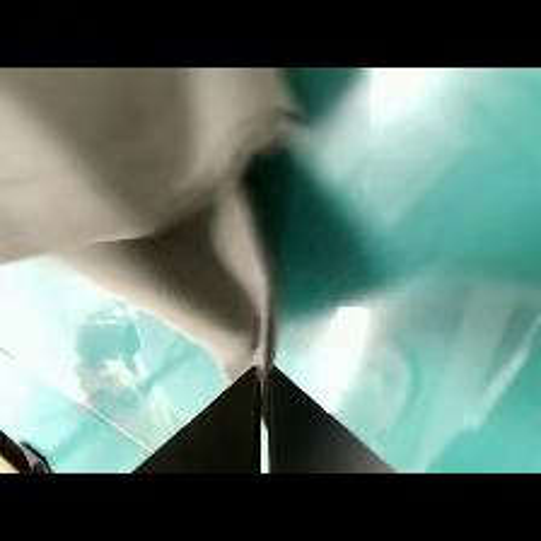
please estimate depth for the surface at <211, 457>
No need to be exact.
11 cm

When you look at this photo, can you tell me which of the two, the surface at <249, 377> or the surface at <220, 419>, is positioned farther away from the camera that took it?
The surface at <249, 377>

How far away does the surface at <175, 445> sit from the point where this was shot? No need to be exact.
11 cm

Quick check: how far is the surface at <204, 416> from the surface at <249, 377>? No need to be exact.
3 cm

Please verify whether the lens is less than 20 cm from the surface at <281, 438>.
Yes

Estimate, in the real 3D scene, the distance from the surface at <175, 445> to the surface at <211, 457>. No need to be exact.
1 cm

